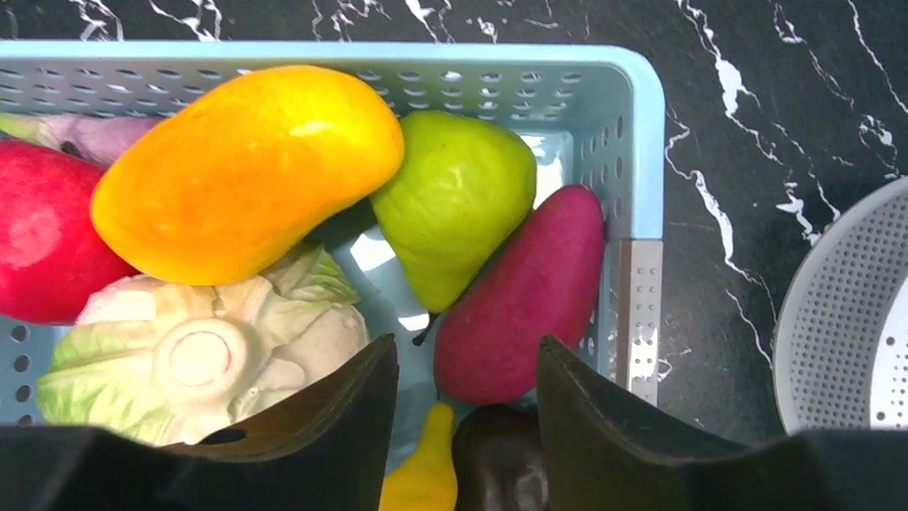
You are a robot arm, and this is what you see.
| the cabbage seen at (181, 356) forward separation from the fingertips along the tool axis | 11 millimetres |
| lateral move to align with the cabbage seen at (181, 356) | 99 millimetres left |
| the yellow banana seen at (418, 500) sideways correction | 19 millimetres left |
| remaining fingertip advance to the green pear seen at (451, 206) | 63 millimetres |
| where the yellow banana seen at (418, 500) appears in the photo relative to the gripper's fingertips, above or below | below |
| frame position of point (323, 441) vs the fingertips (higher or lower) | lower |
